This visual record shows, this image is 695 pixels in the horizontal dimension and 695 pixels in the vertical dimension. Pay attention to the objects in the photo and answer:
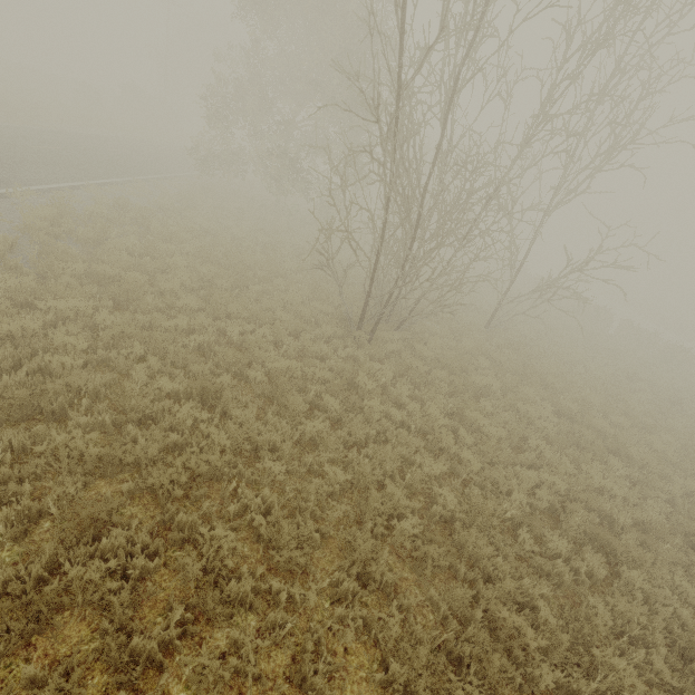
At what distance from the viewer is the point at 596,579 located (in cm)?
604

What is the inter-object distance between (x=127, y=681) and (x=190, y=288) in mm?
8886

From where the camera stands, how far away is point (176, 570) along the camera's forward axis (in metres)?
4.31

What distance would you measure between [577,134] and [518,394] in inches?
295

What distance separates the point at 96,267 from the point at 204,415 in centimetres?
567

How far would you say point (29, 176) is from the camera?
13.0 metres

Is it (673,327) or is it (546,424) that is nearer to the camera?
(546,424)

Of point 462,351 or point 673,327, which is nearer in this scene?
point 462,351

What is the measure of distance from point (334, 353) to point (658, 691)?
8332 millimetres

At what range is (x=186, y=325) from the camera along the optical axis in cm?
841

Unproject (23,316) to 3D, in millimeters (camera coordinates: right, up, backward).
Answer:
(-6031, 584, -6694)

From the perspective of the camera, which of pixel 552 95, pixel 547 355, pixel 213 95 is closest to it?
pixel 552 95

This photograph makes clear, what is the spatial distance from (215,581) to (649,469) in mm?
11000

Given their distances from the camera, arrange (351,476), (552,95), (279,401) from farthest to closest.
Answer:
(552,95) > (279,401) > (351,476)

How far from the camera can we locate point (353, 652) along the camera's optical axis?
4202 millimetres

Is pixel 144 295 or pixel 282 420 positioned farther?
pixel 144 295

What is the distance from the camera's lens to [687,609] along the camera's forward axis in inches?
234

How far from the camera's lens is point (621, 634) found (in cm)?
551

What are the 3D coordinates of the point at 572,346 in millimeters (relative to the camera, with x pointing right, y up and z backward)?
(12185, 63, -19216)

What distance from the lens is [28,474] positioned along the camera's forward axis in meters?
4.39

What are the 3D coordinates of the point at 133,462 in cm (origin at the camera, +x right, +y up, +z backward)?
(-307, -165, -514)

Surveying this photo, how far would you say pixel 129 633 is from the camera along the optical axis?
3621mm
